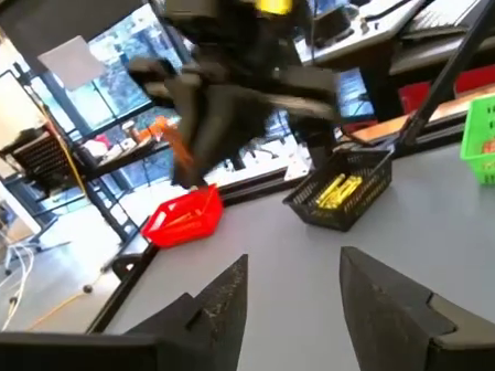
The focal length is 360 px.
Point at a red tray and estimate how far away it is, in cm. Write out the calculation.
Pixel: (200, 216)
Endpoints: (142, 231), (222, 207)
Apparent size = √((222 − 142)² + (231 − 207)²) = 84 px
True size ≈ 16.8 cm
Depth = focal length × true size ÷ apparent size = 360 × 16.8 ÷ 84 = 72.0 cm
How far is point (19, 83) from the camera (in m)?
3.423
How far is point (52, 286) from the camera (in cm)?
314.5
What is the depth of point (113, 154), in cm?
240.3
